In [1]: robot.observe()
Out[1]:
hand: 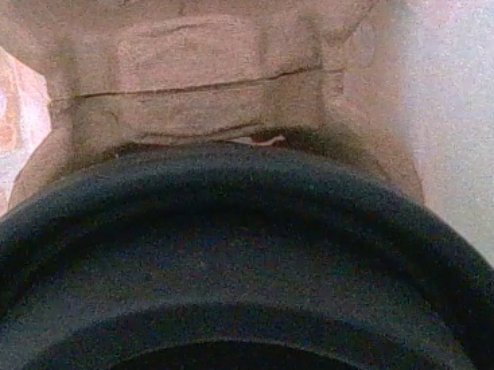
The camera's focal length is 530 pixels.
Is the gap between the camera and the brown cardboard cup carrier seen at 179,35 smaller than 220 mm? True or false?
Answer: True.
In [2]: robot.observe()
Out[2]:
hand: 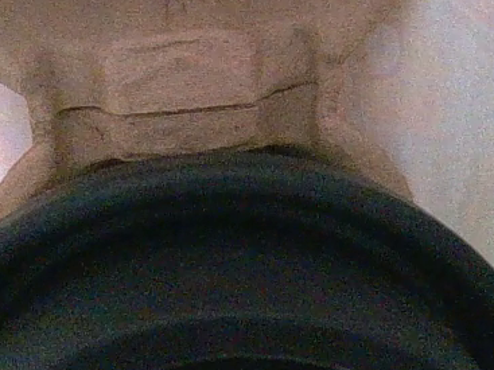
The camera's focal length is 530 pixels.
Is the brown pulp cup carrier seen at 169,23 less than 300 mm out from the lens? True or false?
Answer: True.
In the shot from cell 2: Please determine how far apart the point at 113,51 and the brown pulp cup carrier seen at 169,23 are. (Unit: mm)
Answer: 13 mm.
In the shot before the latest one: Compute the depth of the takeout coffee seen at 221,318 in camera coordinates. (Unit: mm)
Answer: 55 mm.
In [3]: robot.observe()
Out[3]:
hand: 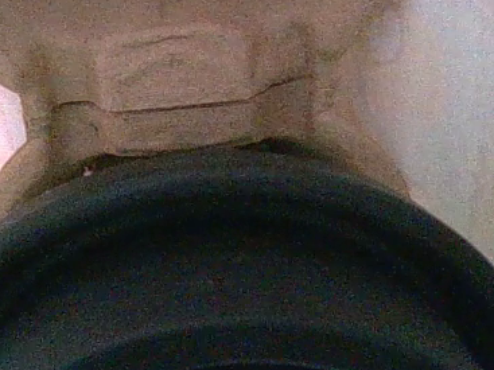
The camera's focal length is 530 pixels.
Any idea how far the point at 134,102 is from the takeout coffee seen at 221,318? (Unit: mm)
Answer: 57 mm.
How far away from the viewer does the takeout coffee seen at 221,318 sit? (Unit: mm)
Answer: 53 mm.
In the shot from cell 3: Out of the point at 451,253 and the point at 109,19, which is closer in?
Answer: The point at 451,253.
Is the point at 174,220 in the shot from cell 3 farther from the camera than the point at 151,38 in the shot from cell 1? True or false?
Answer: False.
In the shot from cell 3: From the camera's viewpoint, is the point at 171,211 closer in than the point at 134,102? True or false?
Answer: True.
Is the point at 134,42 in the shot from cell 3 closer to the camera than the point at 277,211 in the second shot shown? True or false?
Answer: False.
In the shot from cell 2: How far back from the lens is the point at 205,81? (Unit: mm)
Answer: 96 mm.
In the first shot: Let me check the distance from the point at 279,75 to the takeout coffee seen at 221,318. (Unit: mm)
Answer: 62 mm.
